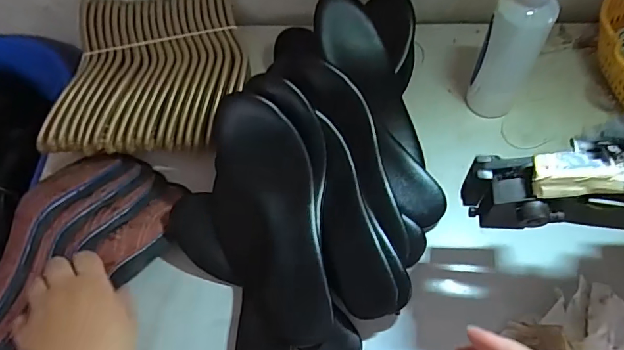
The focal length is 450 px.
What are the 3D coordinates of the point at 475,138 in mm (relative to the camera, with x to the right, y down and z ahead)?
(192, -42, 521)

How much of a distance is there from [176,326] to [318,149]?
0.748 ft

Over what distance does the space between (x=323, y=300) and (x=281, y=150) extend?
5.68 inches

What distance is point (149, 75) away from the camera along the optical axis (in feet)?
1.74

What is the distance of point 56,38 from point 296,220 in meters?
0.50

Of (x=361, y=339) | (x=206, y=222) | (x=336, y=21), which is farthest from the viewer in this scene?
(x=336, y=21)

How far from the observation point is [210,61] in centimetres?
53.0

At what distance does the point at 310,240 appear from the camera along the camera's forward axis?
0.42 metres

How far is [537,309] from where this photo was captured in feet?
1.35

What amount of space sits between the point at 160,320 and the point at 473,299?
12.42 inches

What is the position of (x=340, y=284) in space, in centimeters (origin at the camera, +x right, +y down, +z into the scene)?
(2.7, 10.4, 41.9)

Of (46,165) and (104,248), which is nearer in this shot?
(104,248)

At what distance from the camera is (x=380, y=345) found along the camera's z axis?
421 millimetres

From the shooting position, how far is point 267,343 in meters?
0.41

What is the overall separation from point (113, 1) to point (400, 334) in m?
0.55

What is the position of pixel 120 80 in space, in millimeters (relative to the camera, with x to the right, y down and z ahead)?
(-211, -103, 531)

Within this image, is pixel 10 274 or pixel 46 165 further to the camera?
pixel 46 165

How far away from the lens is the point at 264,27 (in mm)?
645

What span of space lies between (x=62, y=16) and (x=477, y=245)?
0.62m

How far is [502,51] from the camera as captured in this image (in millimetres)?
458

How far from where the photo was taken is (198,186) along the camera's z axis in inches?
20.51

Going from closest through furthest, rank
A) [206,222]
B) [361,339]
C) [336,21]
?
1. [361,339]
2. [206,222]
3. [336,21]

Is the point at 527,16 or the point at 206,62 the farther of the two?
the point at 206,62
